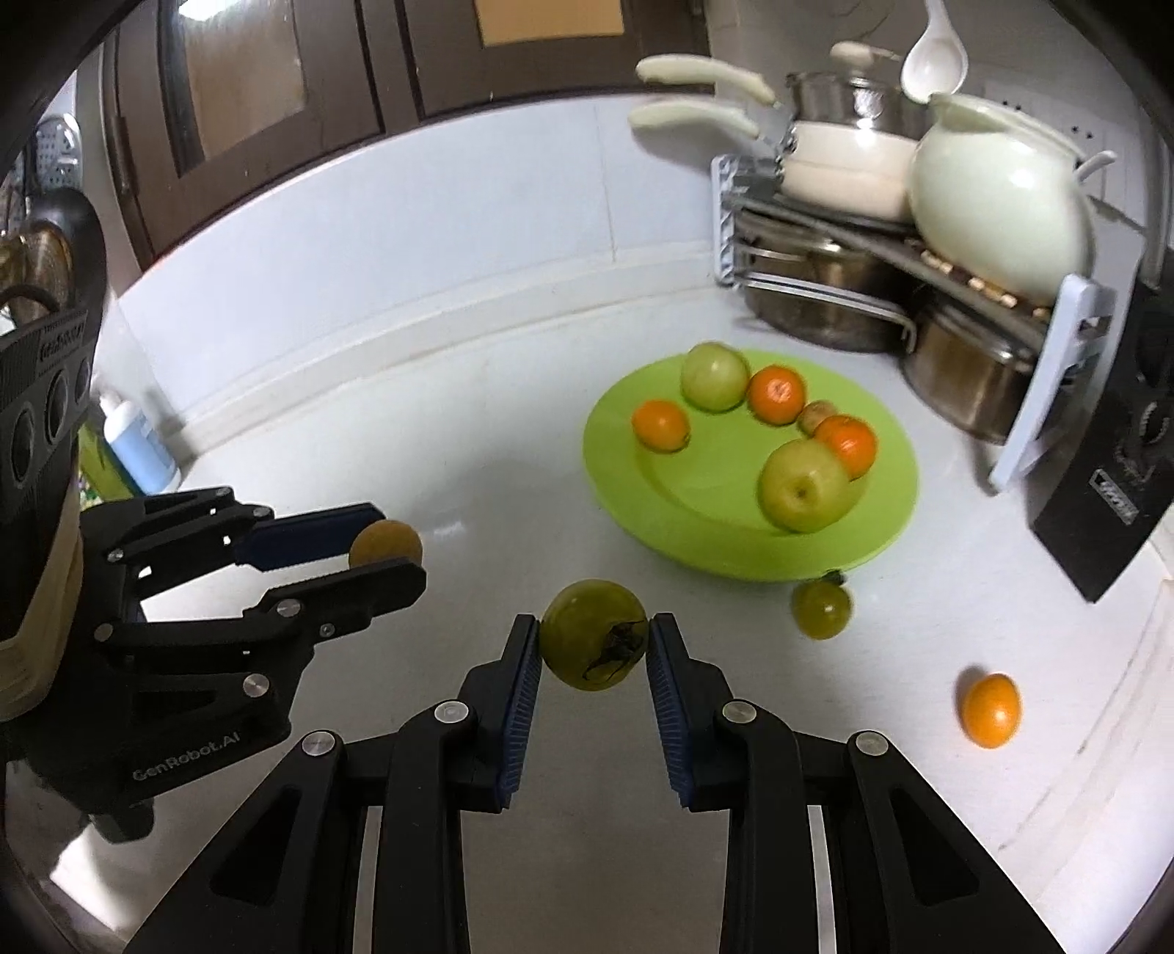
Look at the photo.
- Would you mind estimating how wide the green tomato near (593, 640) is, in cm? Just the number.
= 2.7
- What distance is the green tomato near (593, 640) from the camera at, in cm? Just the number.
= 10.7
